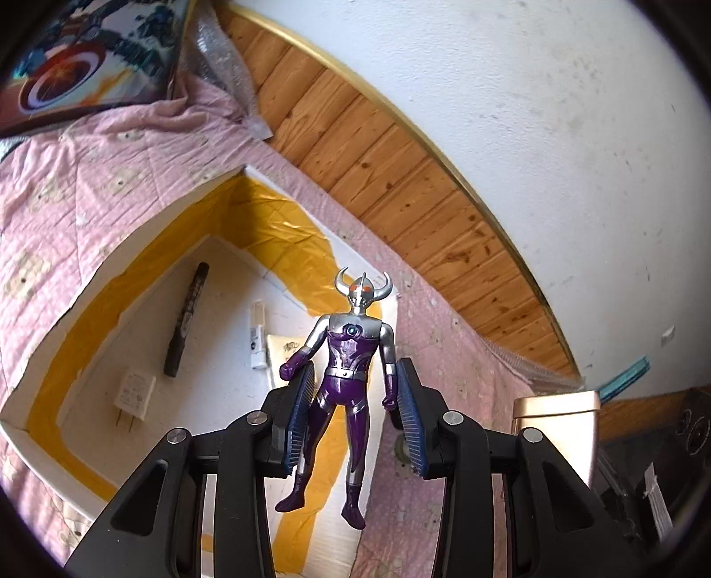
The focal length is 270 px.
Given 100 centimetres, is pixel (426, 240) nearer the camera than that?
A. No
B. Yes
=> B. Yes
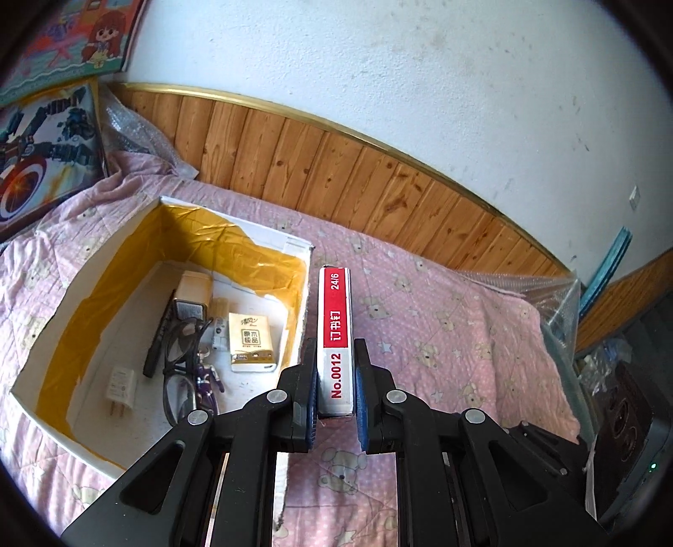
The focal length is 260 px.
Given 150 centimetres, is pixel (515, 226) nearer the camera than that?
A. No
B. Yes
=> B. Yes
